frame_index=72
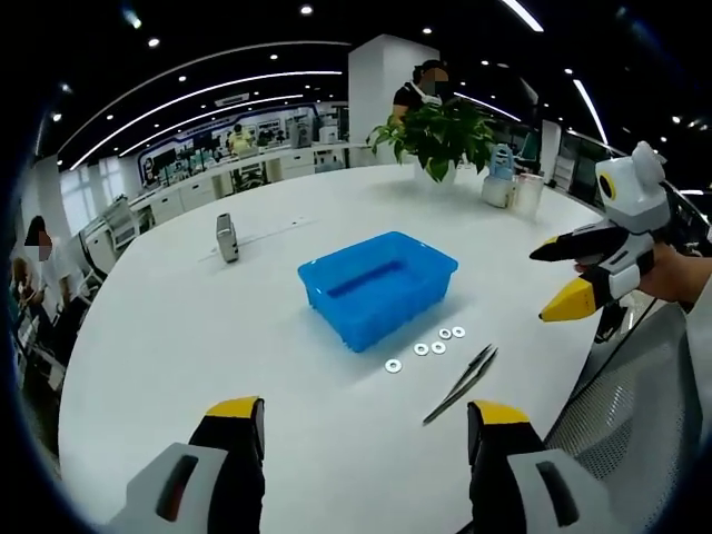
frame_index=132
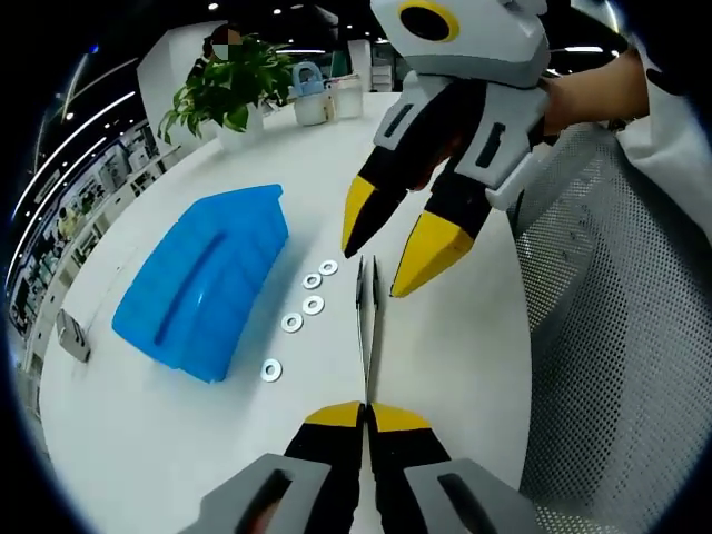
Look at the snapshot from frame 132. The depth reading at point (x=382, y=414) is 9.4 centimeters.
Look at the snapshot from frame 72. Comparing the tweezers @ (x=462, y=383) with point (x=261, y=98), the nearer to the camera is the tweezers @ (x=462, y=383).
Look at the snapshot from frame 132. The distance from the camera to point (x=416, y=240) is 10.3 centimeters.
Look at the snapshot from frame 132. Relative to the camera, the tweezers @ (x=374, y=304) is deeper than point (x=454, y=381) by 3.3 centimeters.
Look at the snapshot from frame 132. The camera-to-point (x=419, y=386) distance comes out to 12.7 centimeters.
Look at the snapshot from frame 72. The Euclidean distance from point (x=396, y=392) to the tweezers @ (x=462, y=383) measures 6.7 centimeters.
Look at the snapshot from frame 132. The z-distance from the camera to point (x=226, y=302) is 13.4 centimeters.
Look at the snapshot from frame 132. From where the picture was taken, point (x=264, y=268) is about 17.8 centimeters away.
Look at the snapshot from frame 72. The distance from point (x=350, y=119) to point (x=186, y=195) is 243.9 centimeters.
